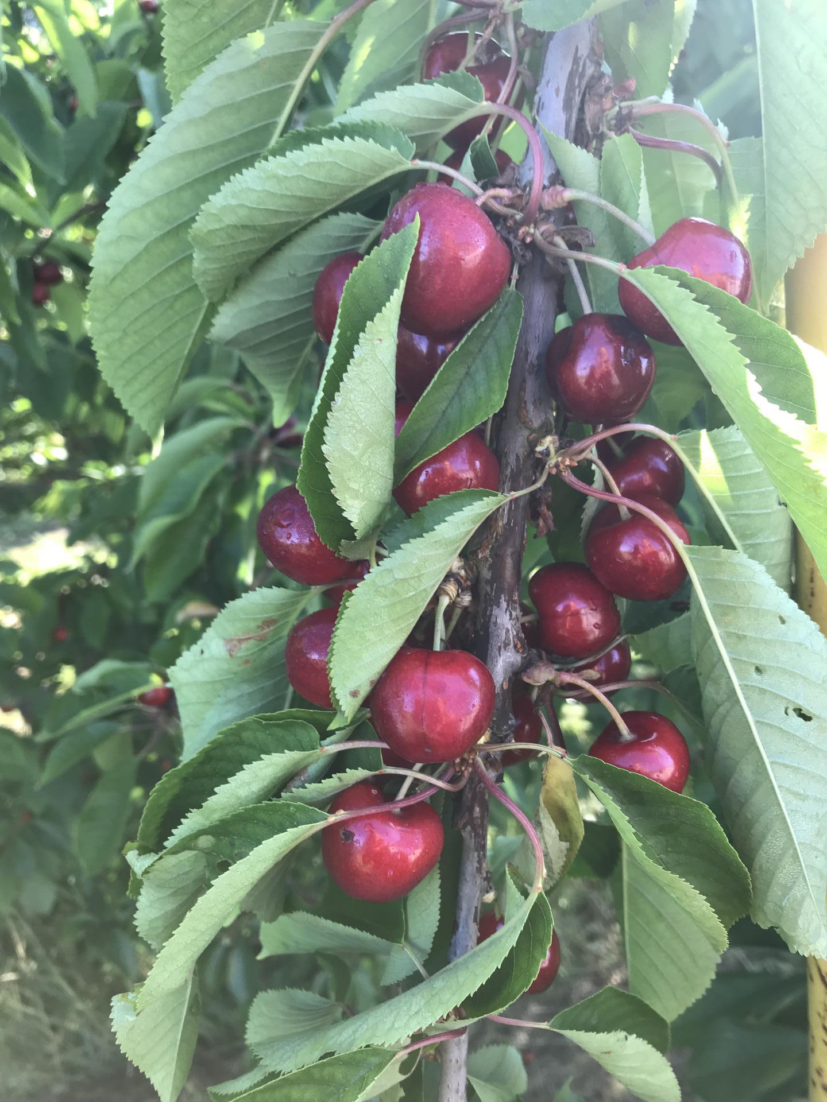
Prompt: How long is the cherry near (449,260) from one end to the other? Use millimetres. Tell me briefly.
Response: Around 27 mm, longest side.

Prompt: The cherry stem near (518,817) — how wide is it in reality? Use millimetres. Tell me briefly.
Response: The cherry stem near (518,817): about 2 mm.

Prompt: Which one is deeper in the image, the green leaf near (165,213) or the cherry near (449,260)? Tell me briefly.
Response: The green leaf.

